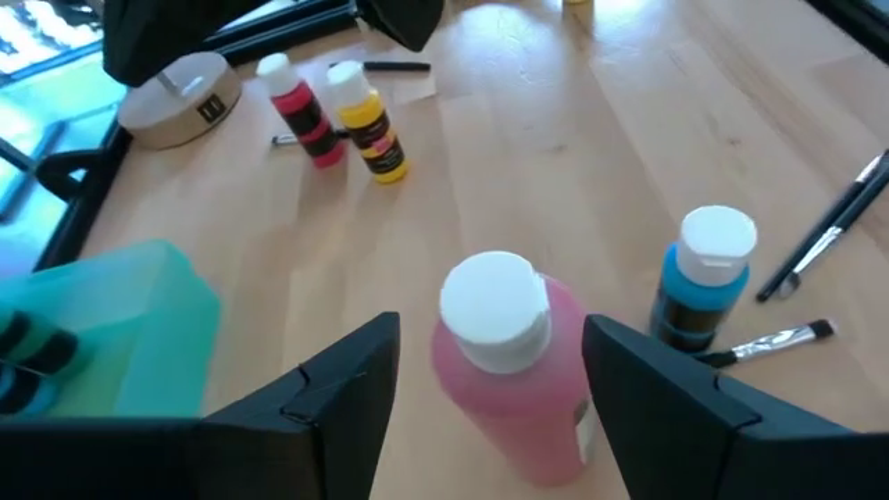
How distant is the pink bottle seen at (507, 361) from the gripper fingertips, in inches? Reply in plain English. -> The straight-line distance between the gripper tips and the pink bottle seen at (507, 361) is 0.6 in.
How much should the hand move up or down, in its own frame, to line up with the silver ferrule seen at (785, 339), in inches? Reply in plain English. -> The up/down move of the end effector in its own frame that lines it up with the silver ferrule seen at (785, 339) is 2.7 in down.
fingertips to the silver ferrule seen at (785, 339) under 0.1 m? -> no
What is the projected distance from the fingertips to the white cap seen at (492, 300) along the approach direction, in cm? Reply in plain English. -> Measured along the approach axis, the fingertips are short of the white cap seen at (492, 300) by 1.0 cm.
